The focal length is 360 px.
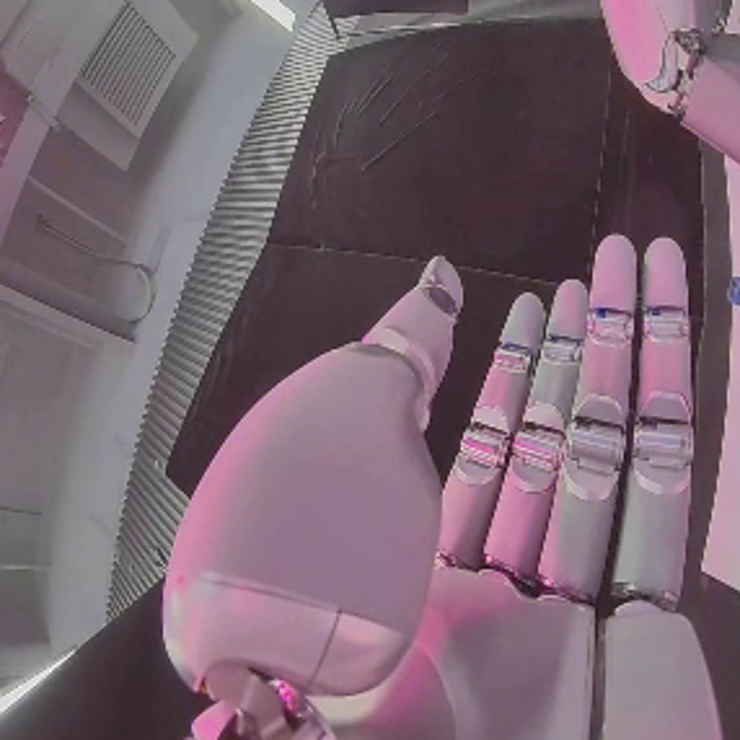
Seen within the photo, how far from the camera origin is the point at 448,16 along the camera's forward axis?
103.1 centimetres

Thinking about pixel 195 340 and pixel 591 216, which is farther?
pixel 195 340

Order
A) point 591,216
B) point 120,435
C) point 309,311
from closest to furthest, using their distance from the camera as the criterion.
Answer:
point 591,216, point 309,311, point 120,435

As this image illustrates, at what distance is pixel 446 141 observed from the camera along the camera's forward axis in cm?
89.0

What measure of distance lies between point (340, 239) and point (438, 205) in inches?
11.98

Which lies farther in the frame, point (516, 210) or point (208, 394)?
point (208, 394)

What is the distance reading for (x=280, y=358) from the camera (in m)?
1.022

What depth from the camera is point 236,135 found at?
5.136 ft

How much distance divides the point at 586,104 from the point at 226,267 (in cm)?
132.8

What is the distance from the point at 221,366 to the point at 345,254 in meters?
0.545

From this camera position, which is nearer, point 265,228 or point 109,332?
point 265,228

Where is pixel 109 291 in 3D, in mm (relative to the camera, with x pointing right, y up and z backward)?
(-1435, 335, -1627)

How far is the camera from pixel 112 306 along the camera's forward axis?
162.5 centimetres

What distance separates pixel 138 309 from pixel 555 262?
1.912 metres

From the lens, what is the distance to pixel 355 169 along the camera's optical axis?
1038 millimetres

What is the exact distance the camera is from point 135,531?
1.371m

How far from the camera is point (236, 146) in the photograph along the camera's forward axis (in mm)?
1560

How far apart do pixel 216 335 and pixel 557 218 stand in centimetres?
119.2

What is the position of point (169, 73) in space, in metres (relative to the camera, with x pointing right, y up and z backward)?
(-1.319, 1.486, -1.747)

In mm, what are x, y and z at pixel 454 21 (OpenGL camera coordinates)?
(279, 1016, -1006)

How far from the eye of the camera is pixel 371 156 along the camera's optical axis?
1.018 m

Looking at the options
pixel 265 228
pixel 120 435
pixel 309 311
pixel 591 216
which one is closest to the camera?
pixel 591 216

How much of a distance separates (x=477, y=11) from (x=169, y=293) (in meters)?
1.674
